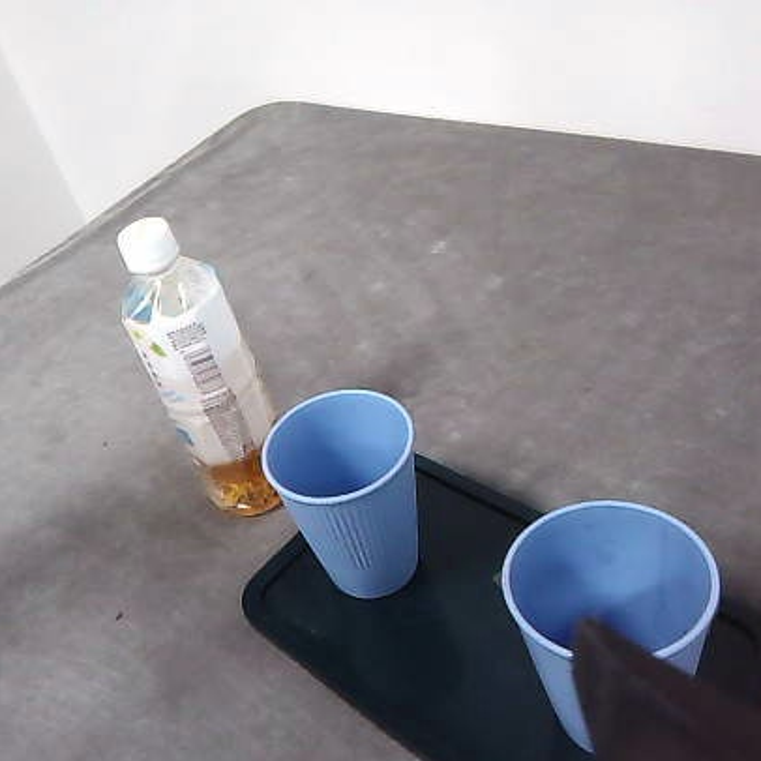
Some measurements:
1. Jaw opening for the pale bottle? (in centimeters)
6 centimetres
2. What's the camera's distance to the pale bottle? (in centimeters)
49 centimetres
